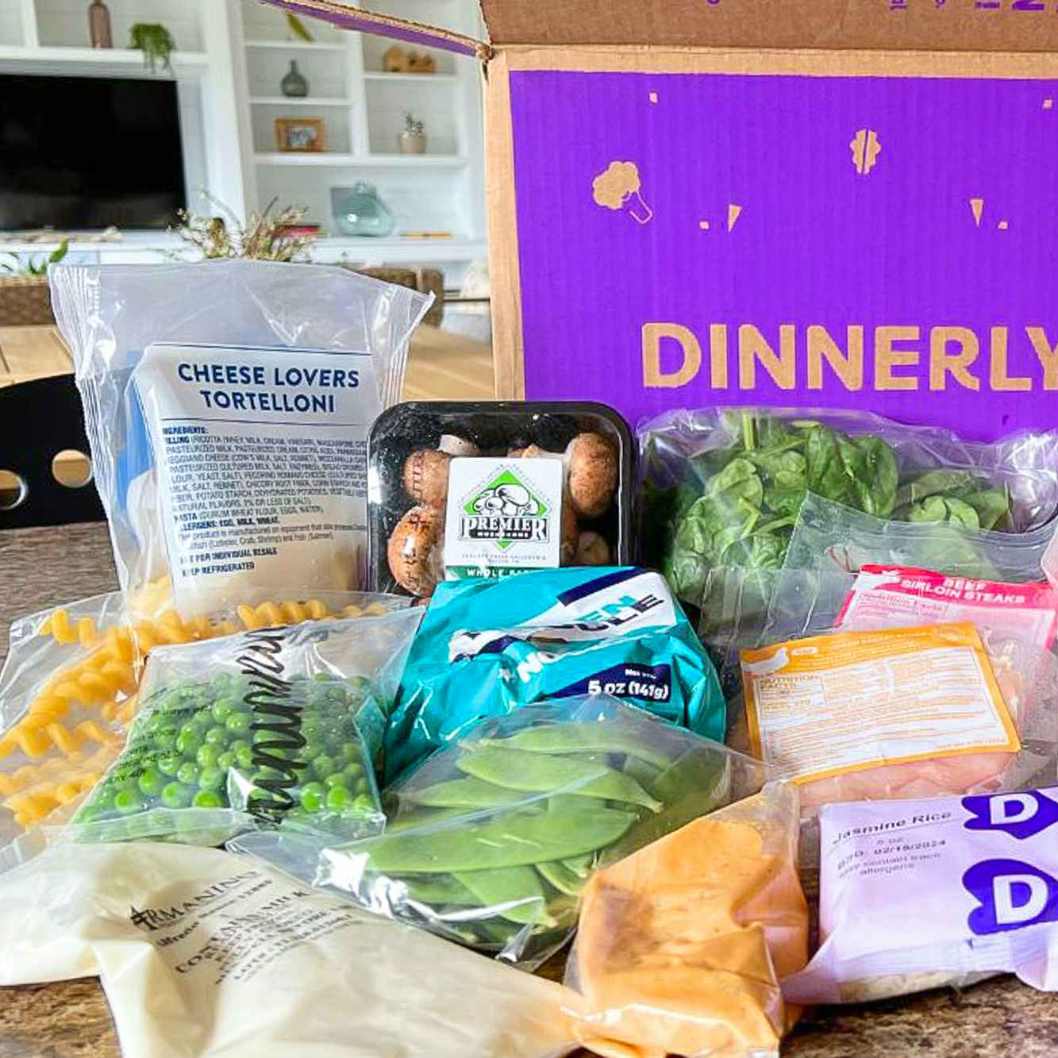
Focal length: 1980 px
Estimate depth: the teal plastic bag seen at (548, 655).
95.5 cm
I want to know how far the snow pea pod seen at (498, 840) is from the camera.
82.0 cm
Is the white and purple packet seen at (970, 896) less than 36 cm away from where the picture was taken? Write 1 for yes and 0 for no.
0
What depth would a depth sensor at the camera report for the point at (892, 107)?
120.7 cm
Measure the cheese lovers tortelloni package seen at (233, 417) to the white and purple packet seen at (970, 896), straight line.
56.9 cm
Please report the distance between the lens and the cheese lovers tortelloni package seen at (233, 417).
114.0 cm
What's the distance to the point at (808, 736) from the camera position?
94.5 cm
